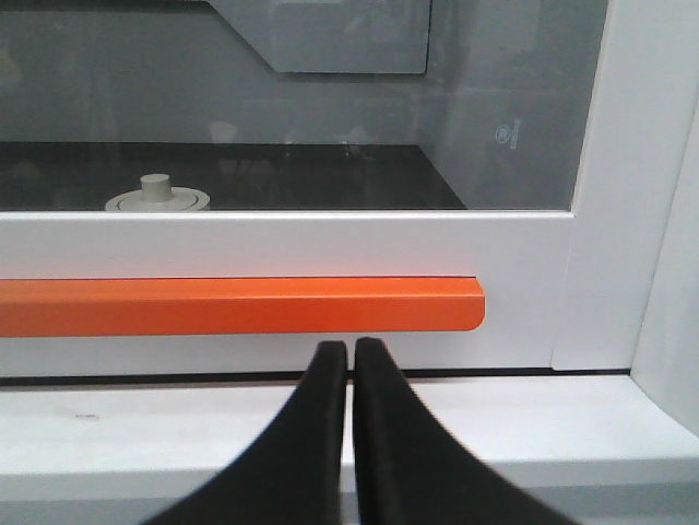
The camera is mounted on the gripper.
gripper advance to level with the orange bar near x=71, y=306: 159 millimeters.
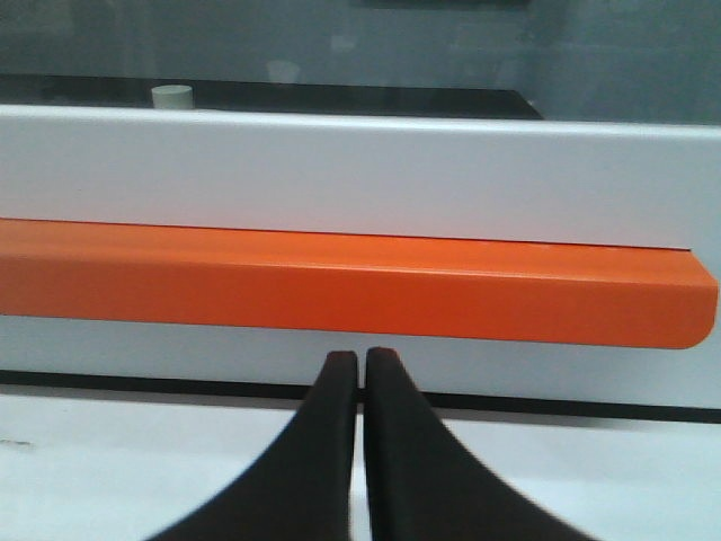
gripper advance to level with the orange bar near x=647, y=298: 59 millimeters.
